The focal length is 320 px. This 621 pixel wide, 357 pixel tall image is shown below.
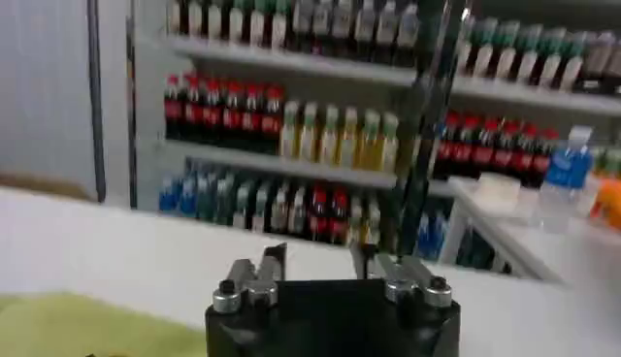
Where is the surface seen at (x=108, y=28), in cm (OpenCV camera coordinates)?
(-104.3, -78.8, 160.8)

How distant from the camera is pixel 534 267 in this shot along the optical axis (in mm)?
450

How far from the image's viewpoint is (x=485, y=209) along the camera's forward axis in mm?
682

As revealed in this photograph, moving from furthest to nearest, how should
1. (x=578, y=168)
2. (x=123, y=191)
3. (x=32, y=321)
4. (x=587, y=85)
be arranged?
(x=123, y=191) > (x=587, y=85) > (x=578, y=168) > (x=32, y=321)

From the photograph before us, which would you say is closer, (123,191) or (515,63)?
(515,63)

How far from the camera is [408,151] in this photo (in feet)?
3.43

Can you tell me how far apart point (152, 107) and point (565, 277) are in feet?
5.77

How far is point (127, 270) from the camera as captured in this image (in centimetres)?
30.1

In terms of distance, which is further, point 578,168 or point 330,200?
point 330,200

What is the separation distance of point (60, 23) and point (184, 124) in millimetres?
1130

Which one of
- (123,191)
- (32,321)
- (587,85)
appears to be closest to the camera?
(32,321)

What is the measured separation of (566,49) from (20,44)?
8.041ft

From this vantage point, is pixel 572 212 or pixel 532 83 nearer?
pixel 572 212

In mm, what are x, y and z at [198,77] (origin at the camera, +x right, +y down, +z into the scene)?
(-409, -379, 1130)

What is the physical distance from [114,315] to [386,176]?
96.4 centimetres

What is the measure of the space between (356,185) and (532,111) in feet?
2.30

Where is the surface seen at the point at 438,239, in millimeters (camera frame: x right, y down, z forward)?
(445, 196, 1150)

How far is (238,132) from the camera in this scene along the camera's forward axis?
1134 millimetres

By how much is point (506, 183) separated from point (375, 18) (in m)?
0.65

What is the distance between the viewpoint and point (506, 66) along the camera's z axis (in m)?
1.02

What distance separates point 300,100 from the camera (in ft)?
3.85

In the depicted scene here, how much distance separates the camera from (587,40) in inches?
39.68

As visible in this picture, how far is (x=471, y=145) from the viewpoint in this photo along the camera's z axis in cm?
107.2
